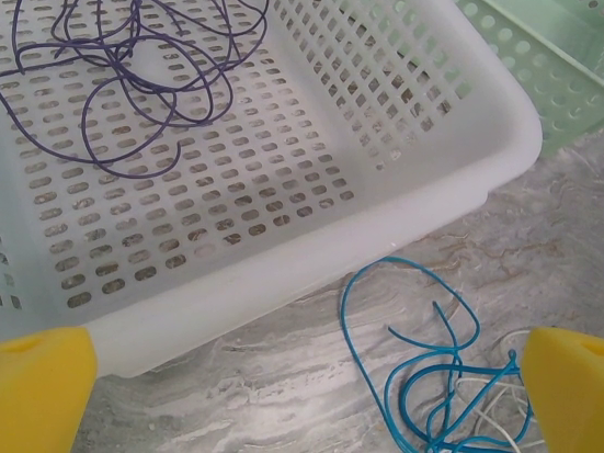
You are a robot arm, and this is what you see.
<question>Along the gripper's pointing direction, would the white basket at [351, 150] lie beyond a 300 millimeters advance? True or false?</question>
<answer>false</answer>
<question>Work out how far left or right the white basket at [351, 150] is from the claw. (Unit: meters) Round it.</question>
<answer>To line the gripper up with the white basket at [351, 150], it needs to move 0.03 meters to the right.</answer>
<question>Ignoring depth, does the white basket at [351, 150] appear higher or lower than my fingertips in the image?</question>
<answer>In the image, the white basket at [351, 150] appears higher than the fingertips.</answer>
